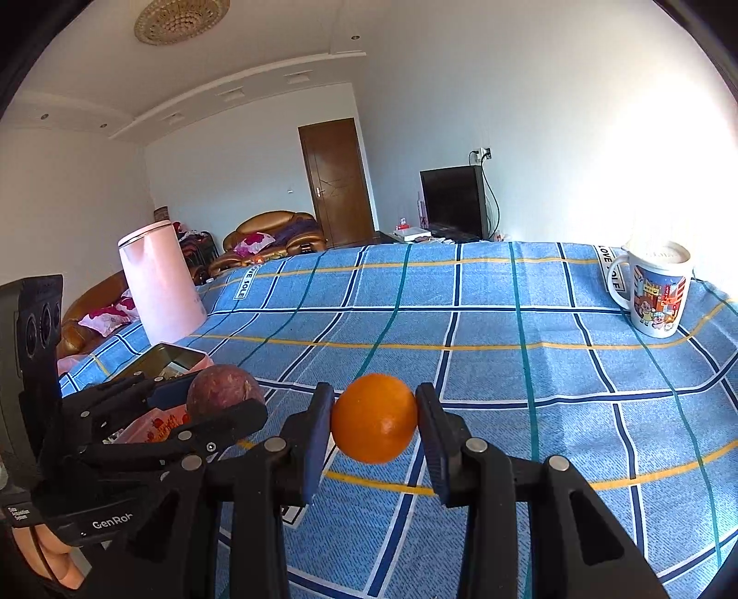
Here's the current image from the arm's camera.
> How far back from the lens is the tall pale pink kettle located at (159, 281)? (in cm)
39.0 cm.
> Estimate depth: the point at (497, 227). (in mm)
1546 mm.
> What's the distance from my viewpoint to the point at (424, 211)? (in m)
2.291 m.
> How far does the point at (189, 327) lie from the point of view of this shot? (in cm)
44.5 cm.
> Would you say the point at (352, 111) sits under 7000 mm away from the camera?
Yes.
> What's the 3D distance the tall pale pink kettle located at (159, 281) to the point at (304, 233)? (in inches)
124.9 in.
